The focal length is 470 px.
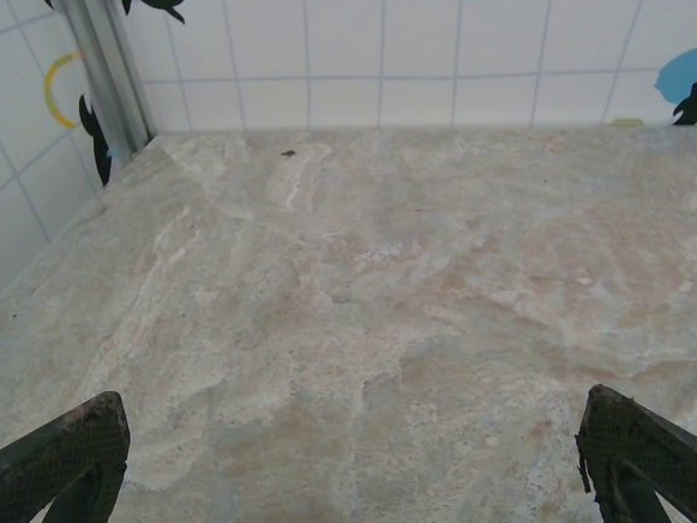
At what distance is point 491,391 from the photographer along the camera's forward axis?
0.218m

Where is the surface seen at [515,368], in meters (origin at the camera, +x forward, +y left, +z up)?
(0.227, -0.081, -0.052)

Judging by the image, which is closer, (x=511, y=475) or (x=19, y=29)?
(x=511, y=475)

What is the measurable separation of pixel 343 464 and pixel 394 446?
0.074ft

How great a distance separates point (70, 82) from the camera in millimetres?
424

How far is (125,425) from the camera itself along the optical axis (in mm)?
96

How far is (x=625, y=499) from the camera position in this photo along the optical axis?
0.082 metres

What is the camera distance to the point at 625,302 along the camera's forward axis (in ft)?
0.839

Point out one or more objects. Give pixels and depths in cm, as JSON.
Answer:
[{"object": "metal corner post", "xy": [97, 61], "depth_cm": 43.8}]

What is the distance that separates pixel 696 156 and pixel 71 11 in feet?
1.785

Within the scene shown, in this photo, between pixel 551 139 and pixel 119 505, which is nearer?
pixel 119 505

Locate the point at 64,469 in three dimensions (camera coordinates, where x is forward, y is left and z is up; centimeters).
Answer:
(7.5, 4.6, -3.4)

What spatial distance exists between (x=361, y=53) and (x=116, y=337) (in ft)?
1.109

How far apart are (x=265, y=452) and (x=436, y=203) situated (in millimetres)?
213

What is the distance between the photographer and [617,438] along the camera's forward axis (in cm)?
8.2

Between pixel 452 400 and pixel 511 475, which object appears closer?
pixel 511 475

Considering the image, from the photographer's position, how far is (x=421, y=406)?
215 mm

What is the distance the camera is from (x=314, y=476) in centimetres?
19.2
